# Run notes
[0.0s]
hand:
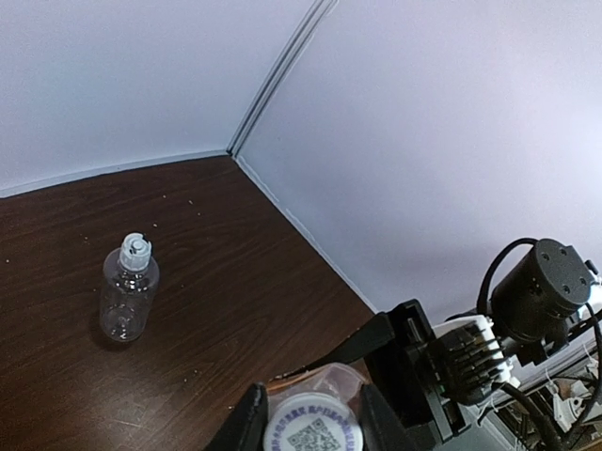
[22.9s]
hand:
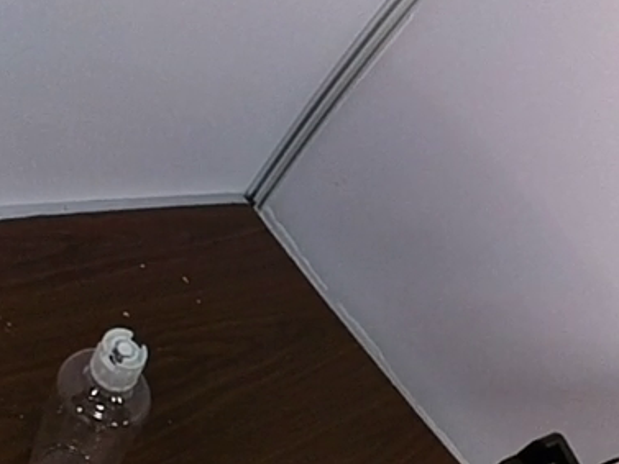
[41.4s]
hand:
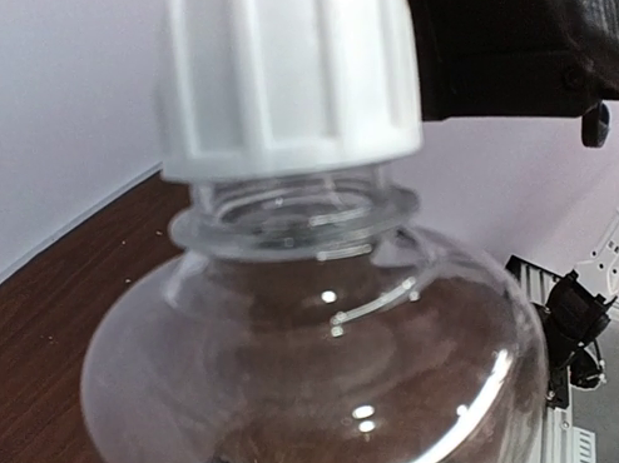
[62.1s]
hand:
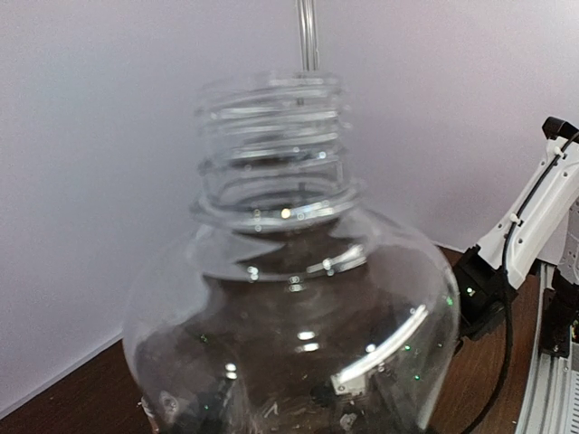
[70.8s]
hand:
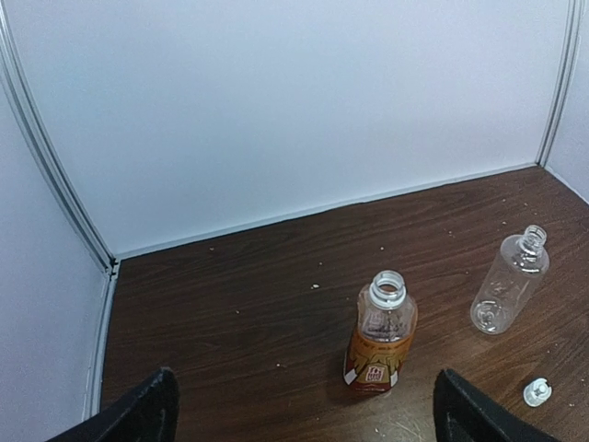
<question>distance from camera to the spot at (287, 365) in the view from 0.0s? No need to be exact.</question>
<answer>Approximately 51 cm.</answer>
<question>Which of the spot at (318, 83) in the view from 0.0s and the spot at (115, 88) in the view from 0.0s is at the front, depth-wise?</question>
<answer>the spot at (115, 88) in the view from 0.0s</answer>
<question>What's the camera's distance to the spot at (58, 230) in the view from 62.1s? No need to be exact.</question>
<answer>Somewhere near 44 cm.</answer>
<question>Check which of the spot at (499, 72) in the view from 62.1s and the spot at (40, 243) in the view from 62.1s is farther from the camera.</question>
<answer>Looks like the spot at (499, 72) in the view from 62.1s.</answer>
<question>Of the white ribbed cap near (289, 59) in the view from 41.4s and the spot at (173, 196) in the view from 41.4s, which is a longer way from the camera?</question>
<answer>That's the spot at (173, 196) in the view from 41.4s.</answer>
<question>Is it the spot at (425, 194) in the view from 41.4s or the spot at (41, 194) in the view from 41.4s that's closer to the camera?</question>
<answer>Closer: the spot at (41, 194) in the view from 41.4s</answer>
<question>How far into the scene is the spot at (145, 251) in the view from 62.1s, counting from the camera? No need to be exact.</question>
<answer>The spot at (145, 251) in the view from 62.1s sits about 59 cm away.</answer>
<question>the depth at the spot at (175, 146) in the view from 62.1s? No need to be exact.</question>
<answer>Its depth is about 59 cm.</answer>
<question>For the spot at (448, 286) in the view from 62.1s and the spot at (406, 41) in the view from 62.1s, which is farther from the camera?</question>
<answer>My answer is the spot at (406, 41) in the view from 62.1s.</answer>
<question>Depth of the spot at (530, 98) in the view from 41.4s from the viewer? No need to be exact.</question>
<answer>Maybe 11 cm.</answer>
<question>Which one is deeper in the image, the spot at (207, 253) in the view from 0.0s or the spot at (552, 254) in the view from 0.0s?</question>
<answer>the spot at (207, 253) in the view from 0.0s</answer>
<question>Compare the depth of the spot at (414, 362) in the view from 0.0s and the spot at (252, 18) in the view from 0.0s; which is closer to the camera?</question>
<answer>The spot at (414, 362) in the view from 0.0s is nearer the lens.</answer>
